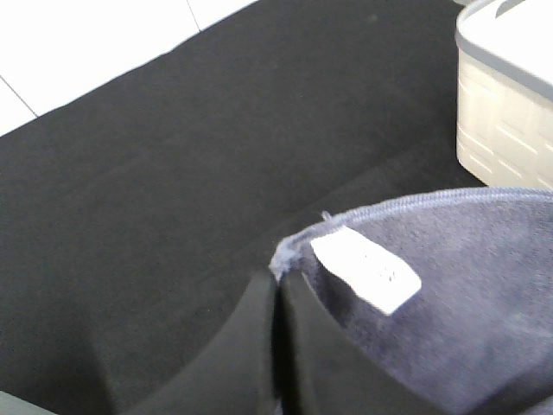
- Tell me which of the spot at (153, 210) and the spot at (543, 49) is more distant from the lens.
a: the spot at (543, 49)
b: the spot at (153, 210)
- b: the spot at (153, 210)
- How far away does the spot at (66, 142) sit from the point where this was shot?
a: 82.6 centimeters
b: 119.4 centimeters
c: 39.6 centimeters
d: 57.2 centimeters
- a: 82.6 centimeters
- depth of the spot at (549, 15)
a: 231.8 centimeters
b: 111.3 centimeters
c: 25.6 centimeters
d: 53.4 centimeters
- d: 53.4 centimeters
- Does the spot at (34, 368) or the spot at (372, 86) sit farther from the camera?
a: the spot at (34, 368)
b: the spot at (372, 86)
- b: the spot at (372, 86)
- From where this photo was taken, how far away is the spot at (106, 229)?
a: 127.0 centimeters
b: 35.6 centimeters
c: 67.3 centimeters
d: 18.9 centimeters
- c: 67.3 centimeters
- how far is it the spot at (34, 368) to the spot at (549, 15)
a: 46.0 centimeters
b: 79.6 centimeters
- b: 79.6 centimeters
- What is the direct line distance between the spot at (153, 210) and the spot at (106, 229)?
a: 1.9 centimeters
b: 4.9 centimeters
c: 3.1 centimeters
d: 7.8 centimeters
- d: 7.8 centimeters
